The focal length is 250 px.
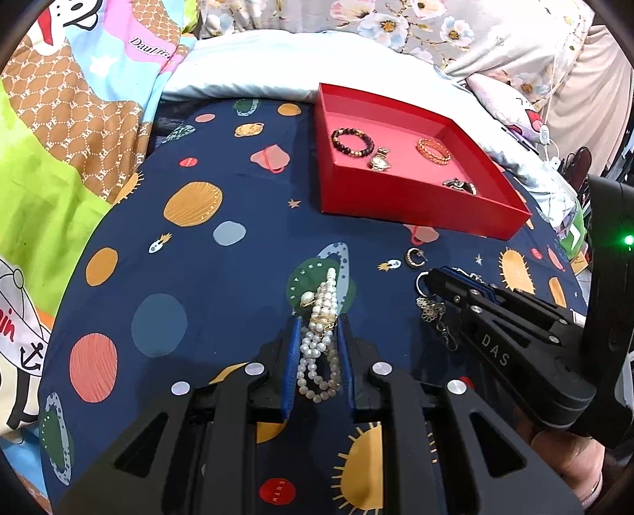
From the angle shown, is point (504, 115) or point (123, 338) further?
point (504, 115)

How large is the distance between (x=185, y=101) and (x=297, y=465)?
45.6 cm

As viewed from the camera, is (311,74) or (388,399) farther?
(311,74)

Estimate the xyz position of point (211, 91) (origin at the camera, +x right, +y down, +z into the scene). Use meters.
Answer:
(-0.162, -0.254, 0.289)

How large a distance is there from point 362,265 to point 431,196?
0.272ft

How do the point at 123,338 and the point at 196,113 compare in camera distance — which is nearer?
the point at 123,338

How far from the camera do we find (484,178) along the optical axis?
27.5cm

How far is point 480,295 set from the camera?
0.125 m

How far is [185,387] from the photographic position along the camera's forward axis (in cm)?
6.1

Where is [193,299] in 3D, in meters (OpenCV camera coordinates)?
(-0.078, 0.026, 0.140)

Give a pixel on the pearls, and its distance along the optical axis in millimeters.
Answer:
(320, 342), 111 millimeters

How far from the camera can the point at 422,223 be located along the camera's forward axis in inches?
8.30

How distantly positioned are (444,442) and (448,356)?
115 mm

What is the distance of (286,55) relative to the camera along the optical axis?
442 millimetres

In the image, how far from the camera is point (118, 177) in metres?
0.210

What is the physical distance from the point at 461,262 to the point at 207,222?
22.0cm

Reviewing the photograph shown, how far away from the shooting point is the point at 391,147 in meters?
0.299

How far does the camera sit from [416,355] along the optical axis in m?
0.146
